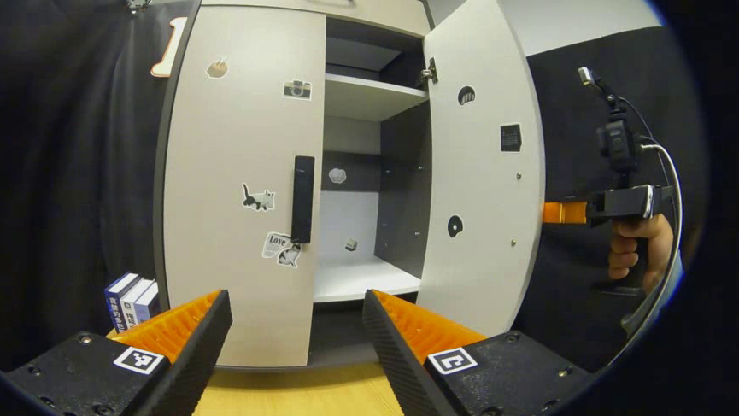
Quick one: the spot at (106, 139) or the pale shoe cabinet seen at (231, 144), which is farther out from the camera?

It's the spot at (106, 139).

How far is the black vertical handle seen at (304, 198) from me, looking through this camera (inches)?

14.9 in, roughly.

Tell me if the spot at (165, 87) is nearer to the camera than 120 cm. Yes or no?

Yes

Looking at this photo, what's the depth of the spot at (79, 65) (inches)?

I'd estimate 11.8 in.

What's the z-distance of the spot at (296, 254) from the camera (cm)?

Looks like 41.5 cm.

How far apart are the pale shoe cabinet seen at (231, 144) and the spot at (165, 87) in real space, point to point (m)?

~0.574 m

